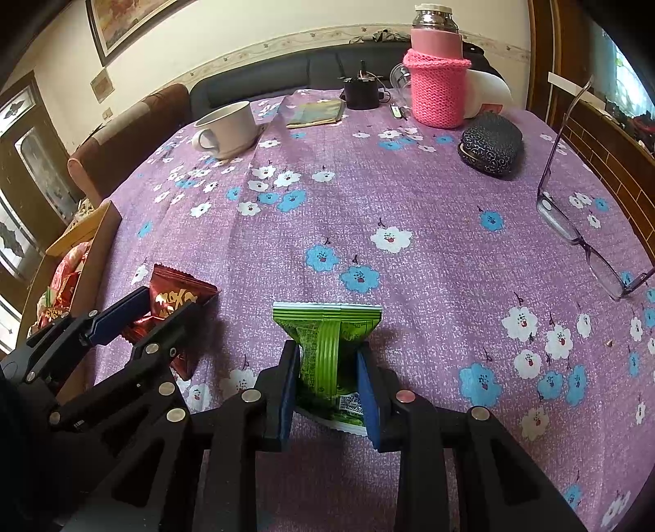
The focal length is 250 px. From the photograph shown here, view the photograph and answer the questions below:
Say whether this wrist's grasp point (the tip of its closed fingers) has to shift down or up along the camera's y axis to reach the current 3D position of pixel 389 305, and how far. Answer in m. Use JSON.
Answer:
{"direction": "up", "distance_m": 0.024}

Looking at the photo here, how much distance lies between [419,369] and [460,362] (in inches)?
0.90

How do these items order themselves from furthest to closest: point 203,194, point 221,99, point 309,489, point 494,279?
point 221,99, point 203,194, point 494,279, point 309,489

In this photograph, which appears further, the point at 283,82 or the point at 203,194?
the point at 283,82

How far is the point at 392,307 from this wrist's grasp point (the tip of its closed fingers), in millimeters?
46

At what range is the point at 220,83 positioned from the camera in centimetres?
105.8

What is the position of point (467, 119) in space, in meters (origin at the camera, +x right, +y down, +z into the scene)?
(0.215, -0.244, 0.271)

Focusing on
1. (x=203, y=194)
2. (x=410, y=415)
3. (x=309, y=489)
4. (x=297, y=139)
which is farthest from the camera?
(x=297, y=139)

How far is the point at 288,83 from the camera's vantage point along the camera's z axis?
1028 mm

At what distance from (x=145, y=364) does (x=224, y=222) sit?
0.522 feet

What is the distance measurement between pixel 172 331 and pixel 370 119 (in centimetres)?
35.9

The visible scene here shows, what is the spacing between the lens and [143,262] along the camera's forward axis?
0.202 m

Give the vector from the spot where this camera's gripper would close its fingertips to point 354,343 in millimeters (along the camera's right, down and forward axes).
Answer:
(13, -9, -19)

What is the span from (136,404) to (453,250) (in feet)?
0.624

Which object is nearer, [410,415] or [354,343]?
[410,415]

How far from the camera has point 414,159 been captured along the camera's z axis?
0.222 m

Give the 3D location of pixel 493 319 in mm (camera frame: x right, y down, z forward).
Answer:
(99, 21, 121)

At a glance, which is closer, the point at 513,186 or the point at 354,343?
the point at 354,343

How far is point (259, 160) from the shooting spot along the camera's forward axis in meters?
0.256

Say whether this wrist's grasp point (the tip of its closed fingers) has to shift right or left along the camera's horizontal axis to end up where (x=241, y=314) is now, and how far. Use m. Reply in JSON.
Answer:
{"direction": "left", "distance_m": 0.054}

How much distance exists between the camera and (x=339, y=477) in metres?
0.094

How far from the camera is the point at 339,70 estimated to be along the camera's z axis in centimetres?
93.7

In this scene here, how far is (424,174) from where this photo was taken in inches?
8.01

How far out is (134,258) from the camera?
214mm

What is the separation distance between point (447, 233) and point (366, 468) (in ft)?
0.510

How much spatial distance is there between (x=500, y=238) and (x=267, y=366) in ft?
0.596

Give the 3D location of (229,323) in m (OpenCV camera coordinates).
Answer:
(-0.060, 0.026, 0.152)
